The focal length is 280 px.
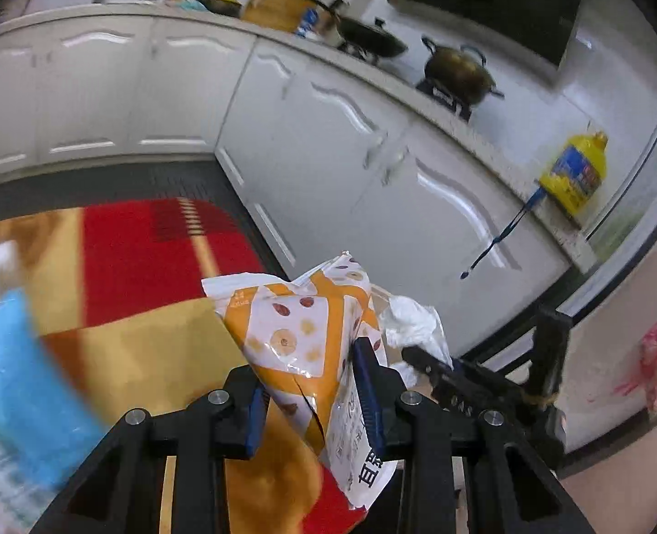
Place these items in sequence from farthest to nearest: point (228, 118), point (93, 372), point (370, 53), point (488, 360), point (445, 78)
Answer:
1. point (228, 118)
2. point (370, 53)
3. point (445, 78)
4. point (488, 360)
5. point (93, 372)

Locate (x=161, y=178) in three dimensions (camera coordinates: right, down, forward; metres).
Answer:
(-0.742, -0.405, 1.056)

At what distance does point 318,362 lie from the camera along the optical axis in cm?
9.2

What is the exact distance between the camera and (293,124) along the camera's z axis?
2.713 ft

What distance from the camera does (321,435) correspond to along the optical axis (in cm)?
8.7

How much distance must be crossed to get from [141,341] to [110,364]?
3.3 cm

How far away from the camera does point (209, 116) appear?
1.102 metres

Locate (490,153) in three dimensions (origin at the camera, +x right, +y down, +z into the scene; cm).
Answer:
(29.6, -20.8, 42.1)

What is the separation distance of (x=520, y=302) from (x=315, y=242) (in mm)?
583

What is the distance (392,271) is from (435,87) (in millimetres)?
593

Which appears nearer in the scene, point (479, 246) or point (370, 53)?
point (479, 246)

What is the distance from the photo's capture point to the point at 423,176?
0.557m

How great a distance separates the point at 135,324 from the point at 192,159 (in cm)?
131.4

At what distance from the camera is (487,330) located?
498 mm

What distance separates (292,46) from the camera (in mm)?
746

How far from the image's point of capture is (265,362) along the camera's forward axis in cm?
8.7

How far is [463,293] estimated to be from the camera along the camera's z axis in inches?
20.84

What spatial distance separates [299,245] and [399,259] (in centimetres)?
36.1

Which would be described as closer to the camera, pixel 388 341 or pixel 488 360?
pixel 388 341

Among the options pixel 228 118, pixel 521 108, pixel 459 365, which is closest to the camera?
pixel 459 365

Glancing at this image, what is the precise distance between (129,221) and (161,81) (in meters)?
1.037

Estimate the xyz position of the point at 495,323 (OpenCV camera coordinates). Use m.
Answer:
(0.335, 0.109, 0.484)
